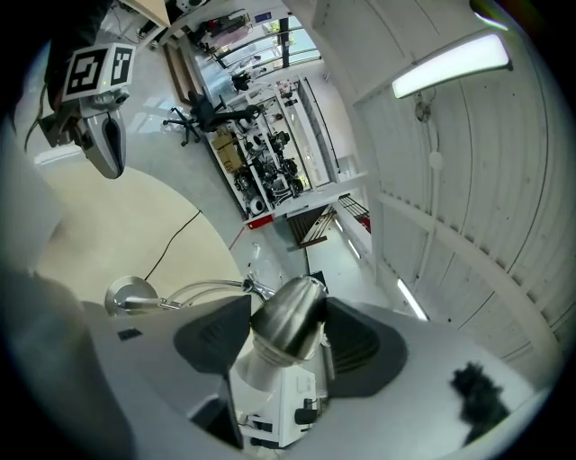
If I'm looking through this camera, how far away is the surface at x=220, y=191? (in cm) 208.1 centimeters
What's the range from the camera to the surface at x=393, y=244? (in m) 2.862 meters
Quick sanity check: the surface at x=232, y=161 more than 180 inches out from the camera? no
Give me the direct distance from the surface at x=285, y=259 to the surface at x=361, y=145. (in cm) 334.1 centimeters
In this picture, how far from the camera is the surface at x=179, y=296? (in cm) 35.4 centimeters
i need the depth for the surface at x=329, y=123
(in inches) 235.5 inches
